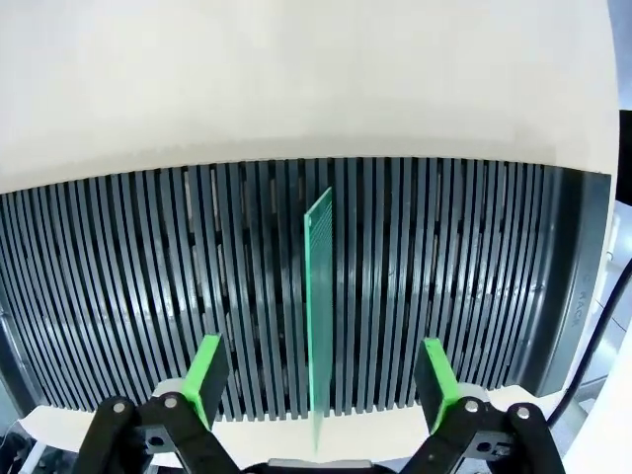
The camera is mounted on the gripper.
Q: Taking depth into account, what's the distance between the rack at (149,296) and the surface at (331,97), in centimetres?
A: Straight line: 16.3 centimetres.
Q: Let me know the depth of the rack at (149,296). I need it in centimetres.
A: About 20.1 centimetres from the camera.
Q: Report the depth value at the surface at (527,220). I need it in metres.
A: 0.205 metres or so.
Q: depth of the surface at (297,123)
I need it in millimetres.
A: I'd estimate 198 millimetres.
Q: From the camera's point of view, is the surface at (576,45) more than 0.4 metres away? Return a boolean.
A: False
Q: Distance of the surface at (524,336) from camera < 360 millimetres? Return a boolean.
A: True
